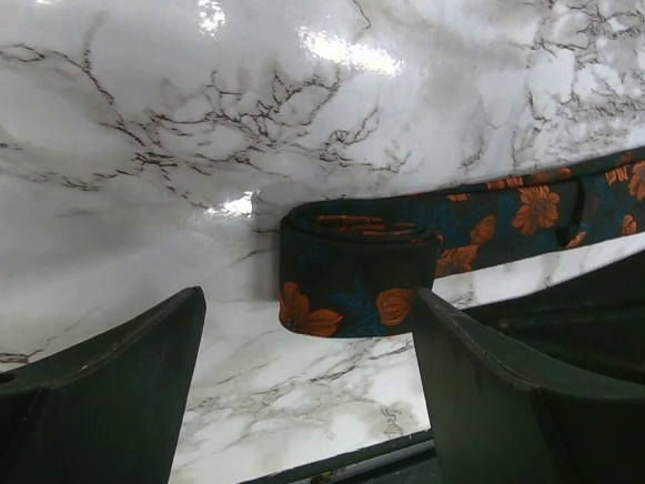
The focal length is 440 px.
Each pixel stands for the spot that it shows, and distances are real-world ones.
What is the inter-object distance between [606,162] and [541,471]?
308 mm

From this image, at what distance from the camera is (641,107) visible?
0.310m

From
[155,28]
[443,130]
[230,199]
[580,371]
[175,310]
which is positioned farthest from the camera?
[443,130]

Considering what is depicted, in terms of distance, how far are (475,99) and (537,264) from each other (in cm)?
15.2

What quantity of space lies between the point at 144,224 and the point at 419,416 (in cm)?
24.7

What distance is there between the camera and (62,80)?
0.137m

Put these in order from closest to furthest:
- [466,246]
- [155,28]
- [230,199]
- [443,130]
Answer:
[155,28]
[230,199]
[443,130]
[466,246]

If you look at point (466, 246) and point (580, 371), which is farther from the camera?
point (466, 246)

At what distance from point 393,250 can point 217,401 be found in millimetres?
120

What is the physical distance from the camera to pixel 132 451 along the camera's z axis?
9.4cm

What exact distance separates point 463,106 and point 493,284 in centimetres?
13.4

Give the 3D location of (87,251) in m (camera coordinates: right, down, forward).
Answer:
(-0.088, 0.004, 0.161)

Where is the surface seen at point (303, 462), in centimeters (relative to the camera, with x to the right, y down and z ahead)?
(-1.2, 13.9, 27.3)

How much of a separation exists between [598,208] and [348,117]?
0.212 metres

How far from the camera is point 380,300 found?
184 mm

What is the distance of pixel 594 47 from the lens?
259 millimetres

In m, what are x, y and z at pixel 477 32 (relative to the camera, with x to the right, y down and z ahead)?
(0.076, -0.103, 0.212)

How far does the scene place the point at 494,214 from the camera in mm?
251

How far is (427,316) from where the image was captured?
0.408ft

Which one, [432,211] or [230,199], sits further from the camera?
[432,211]

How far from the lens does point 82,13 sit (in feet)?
0.438

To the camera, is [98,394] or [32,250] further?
[32,250]

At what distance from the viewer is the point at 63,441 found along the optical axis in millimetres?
70
